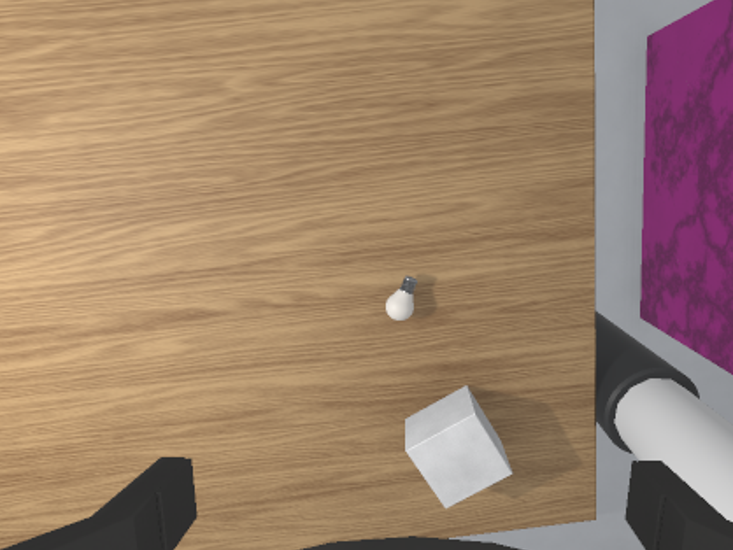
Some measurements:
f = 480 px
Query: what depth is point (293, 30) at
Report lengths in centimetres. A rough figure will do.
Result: Close to 38 centimetres.
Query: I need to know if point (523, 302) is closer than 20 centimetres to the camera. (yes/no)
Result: no
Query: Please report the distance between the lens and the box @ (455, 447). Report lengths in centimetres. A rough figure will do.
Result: Its depth is about 38 centimetres.
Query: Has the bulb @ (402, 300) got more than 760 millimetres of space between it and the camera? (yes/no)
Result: no
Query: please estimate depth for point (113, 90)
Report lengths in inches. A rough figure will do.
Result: Roughly 16 inches.
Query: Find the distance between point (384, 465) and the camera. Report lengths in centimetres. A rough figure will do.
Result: It's roughly 45 centimetres from the lens.
